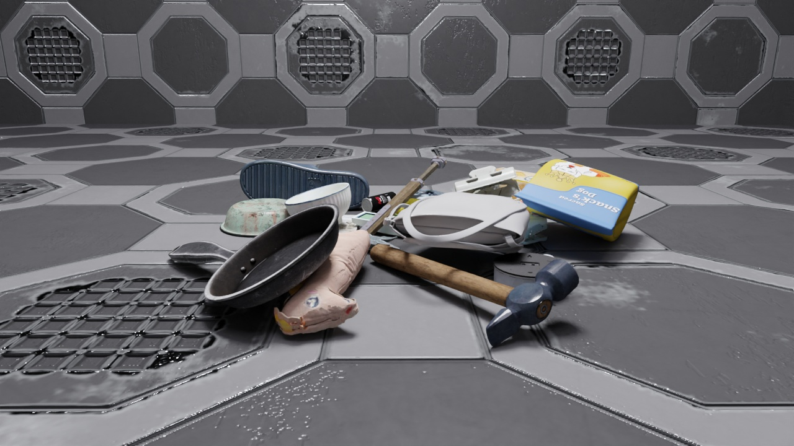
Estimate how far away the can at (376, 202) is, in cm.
116.5
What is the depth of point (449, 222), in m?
0.76
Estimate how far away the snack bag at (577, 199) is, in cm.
94.0
